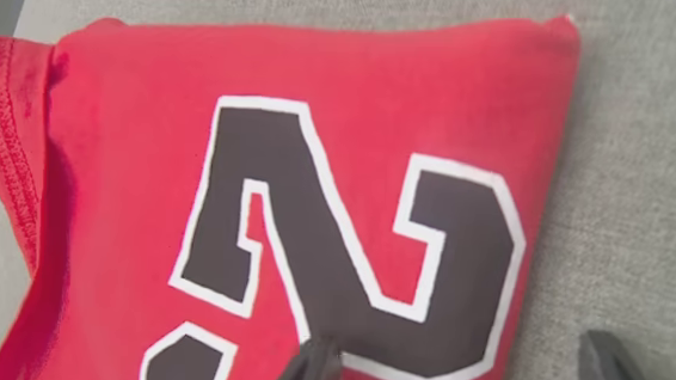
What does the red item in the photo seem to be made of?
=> Soft fabric
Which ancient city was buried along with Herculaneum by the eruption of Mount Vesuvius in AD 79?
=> The city of Pompeii was buried by that eruption.
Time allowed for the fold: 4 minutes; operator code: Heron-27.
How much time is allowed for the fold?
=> The time allowed for the fold is 4 minutes.
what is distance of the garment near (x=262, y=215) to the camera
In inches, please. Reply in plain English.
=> It's about 5.1 inches away.
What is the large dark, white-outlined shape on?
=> On the red garment
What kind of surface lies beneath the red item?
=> A grey, woven-looking surface
